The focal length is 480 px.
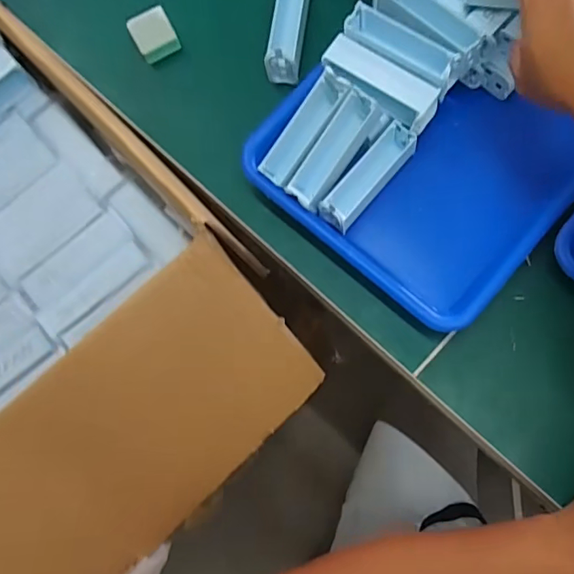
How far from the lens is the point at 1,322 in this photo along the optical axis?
0.433 metres

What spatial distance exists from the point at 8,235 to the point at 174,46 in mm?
240

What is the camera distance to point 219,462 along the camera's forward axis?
416mm

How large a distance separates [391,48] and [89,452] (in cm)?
40.9

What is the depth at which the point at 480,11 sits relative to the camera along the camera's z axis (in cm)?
42.1

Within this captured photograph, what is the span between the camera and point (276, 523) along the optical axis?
3.350 feet

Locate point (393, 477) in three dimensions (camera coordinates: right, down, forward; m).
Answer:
(0.131, 0.234, 0.547)

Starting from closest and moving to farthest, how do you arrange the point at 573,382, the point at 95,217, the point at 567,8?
the point at 567,8
the point at 573,382
the point at 95,217

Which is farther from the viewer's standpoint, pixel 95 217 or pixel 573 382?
pixel 95 217

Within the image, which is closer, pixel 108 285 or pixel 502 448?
pixel 502 448

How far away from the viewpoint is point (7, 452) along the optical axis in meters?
0.337

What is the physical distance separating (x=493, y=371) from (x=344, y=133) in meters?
0.243

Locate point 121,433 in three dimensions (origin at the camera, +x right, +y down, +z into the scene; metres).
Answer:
(-0.127, 0.118, 0.383)

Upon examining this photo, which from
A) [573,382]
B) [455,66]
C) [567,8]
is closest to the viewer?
[567,8]

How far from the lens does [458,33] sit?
0.417 meters

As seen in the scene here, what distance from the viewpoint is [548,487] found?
35.1cm

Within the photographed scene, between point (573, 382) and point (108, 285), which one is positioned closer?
point (573, 382)

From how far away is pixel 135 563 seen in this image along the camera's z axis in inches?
15.85

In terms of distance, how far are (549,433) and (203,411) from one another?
292 mm

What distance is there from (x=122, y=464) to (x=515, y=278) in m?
0.363

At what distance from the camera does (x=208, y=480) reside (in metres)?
0.414

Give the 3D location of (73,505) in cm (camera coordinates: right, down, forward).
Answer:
(-16.2, 17.1, 37.6)

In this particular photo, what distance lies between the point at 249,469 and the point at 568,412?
80.6 cm
